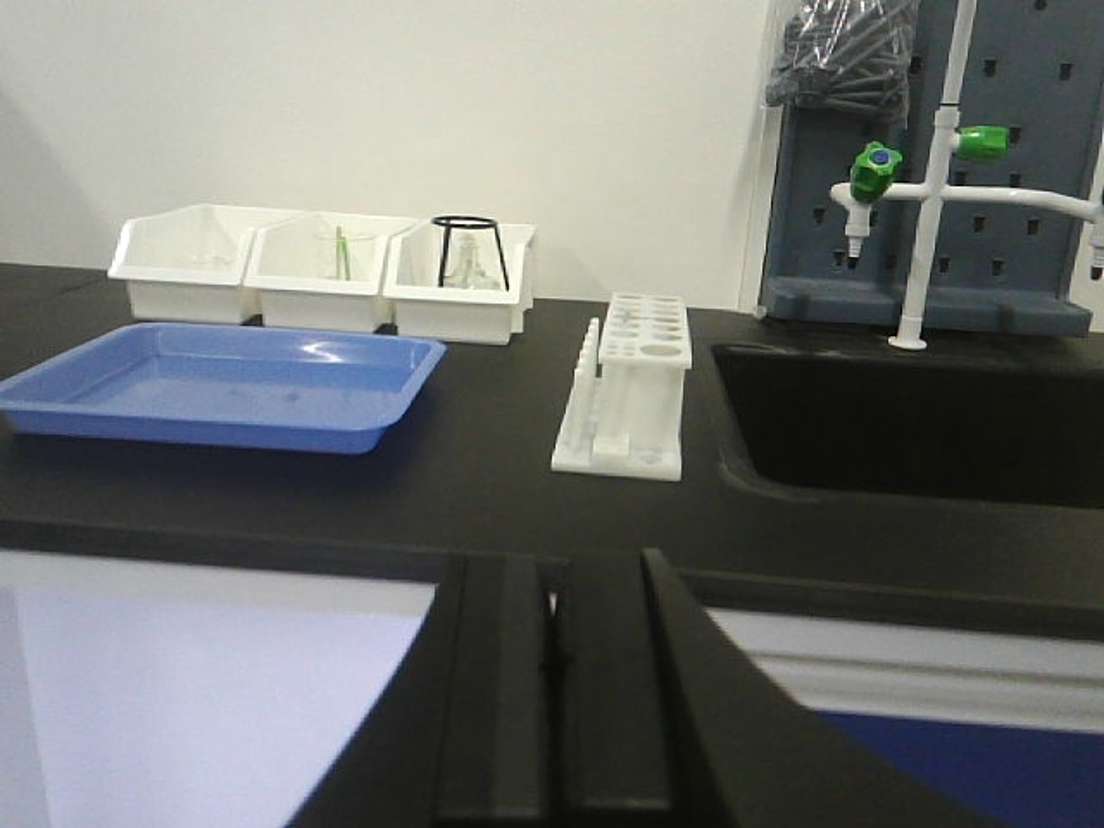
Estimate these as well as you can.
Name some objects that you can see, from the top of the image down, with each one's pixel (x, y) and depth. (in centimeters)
1. clear plastic bag: [842, 56], 103.1 cm
2. gray pegboard: [1035, 68], 105.2 cm
3. white lab faucet: [947, 140], 97.8 cm
4. white plastic bin: [190, 263], 110.9 cm
5. white plastic bin: [313, 269], 112.4 cm
6. white plastic bin: [421, 307], 97.0 cm
7. blue plastic tray: [183, 383], 81.4 cm
8. white test tube rack: [623, 407], 66.7 cm
9. black sink: [923, 425], 102.0 cm

